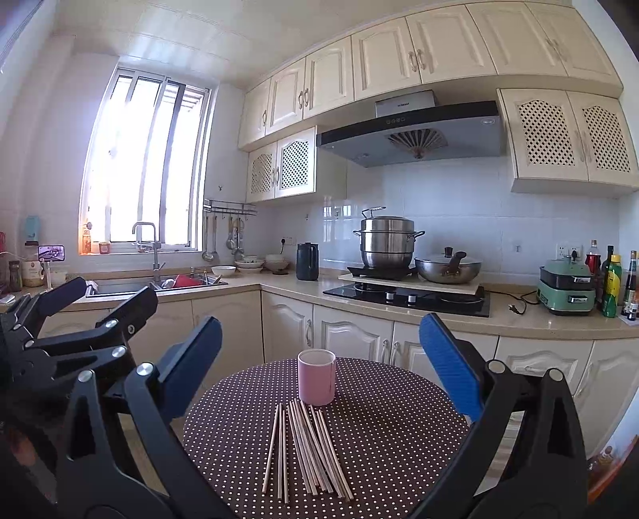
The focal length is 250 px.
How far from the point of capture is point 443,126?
2.750 ft

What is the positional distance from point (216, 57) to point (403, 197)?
1.69 m

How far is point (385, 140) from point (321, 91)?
1.737 feet

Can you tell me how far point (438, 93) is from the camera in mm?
910

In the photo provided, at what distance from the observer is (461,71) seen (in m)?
0.74

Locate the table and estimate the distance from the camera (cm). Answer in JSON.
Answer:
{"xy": [399, 419], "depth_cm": 38.7}

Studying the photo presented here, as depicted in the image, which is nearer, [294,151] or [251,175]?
[294,151]

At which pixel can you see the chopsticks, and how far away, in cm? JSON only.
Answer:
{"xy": [308, 451], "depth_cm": 30.8}

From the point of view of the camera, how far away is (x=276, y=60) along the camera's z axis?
1.44m

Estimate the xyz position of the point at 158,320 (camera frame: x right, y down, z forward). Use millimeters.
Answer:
(-741, 338, 915)

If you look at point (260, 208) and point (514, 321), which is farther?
point (260, 208)

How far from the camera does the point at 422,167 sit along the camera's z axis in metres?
1.33

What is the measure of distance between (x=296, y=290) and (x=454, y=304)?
0.76 metres

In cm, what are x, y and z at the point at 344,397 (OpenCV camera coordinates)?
(5.6, 34.5, 48.5)

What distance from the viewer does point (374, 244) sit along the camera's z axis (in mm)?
1147

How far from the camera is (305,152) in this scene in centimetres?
149.9

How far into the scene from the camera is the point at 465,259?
3.175ft

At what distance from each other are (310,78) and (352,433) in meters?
1.72

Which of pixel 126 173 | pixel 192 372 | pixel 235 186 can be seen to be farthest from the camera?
pixel 235 186

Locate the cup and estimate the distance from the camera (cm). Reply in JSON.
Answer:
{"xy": [316, 377], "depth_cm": 44.9}
